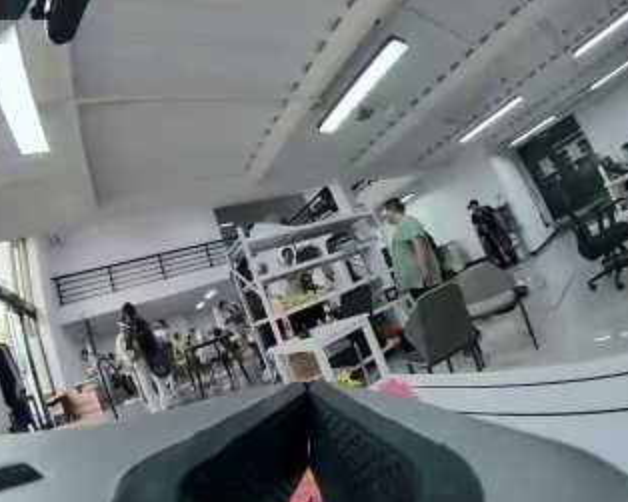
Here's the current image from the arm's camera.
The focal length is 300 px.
| range to the spot at <507, 279> | 7 feet |
| est. distance the spot at <549, 21> to the spot at <377, 131> | 9 feet |
| the spot at <235, 109> → the spot at <297, 167> length | 6 feet |
| camera depth of the spot at <235, 109> | 9 feet |
| lens-to-spot at <101, 101> distance | 6 feet |
| the spot at <101, 101>–the spot at <507, 279> distance | 11 feet |
| the spot at <377, 131> z-depth | 14 feet |
| range to the spot at <547, 153> | 14 feet |
